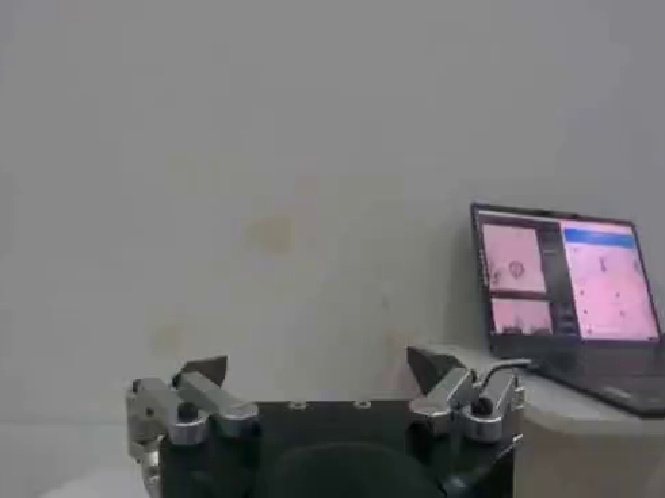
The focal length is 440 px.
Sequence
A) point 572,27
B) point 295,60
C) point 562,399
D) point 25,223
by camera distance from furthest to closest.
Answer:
point 572,27 > point 295,60 > point 25,223 > point 562,399

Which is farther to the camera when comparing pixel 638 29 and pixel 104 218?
pixel 638 29

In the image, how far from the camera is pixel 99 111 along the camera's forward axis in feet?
2.177

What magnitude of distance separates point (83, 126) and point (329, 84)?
0.404 m

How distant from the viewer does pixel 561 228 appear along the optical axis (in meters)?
0.833

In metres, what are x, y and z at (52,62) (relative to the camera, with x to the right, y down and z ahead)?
(-0.432, -0.287, 0.646)

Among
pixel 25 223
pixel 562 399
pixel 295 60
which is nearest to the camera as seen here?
pixel 562 399

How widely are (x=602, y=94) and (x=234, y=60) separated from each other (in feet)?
2.324

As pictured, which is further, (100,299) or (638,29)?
(638,29)

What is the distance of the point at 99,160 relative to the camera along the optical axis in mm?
665

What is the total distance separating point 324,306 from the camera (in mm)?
758

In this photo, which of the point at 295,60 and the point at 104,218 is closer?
the point at 104,218

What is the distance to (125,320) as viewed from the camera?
26.65 inches

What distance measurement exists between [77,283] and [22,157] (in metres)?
0.210

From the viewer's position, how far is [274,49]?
2.392 ft

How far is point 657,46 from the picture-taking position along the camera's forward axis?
3.048 ft

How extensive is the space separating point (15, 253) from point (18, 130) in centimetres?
18.9

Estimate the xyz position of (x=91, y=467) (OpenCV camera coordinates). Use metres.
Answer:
(-0.308, 0.279, 0.533)

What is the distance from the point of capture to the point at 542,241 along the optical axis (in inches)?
31.79

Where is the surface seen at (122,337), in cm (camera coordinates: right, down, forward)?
(-33.5, 14.1, 67.6)

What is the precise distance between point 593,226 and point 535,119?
0.227m

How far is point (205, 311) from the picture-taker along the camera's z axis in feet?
2.323

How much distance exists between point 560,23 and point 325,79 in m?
0.475
